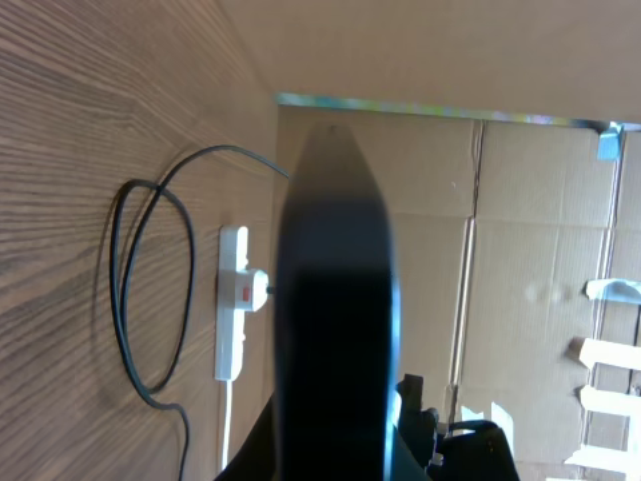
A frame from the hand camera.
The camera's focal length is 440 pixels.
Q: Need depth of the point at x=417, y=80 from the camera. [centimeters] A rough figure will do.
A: Approximately 75 centimeters.
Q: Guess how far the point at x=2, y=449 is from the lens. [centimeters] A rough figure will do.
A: Estimated at 21 centimeters.
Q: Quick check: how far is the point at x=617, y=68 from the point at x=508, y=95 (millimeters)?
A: Somewhere around 192 millimeters.
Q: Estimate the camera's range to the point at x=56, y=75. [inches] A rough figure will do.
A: Depth: 9 inches.
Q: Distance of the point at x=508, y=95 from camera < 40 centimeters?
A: no
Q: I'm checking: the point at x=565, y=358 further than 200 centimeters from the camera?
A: no
